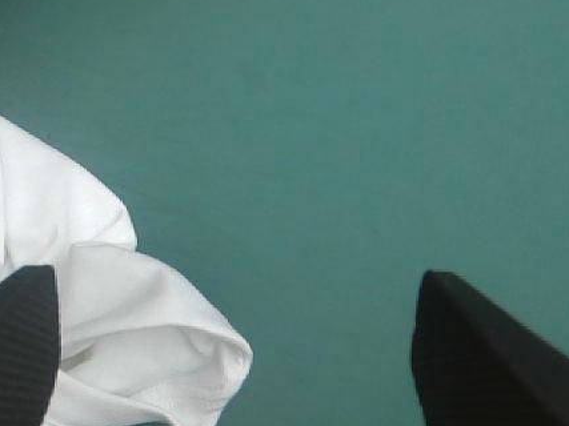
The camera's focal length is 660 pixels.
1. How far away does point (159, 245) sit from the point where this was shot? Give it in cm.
29.3 cm
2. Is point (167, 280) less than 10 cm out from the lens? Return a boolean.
false
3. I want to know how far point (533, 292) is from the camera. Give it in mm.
338 mm
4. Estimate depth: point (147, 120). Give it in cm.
29.4 cm
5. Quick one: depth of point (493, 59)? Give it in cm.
34.1 cm
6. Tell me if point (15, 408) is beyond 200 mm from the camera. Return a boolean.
false
